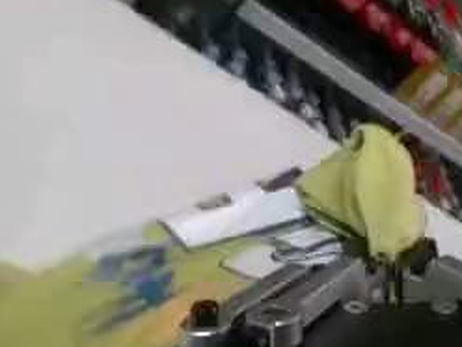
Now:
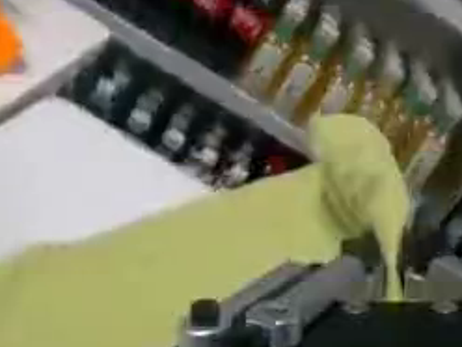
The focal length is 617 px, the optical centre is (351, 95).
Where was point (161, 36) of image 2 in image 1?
out of view
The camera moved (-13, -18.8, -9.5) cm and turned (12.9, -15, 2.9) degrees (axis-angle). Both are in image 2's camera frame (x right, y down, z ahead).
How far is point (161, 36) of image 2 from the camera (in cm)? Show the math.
Match in image 1: out of view, so can't triangulate
Depth by eye: about 111.0 cm
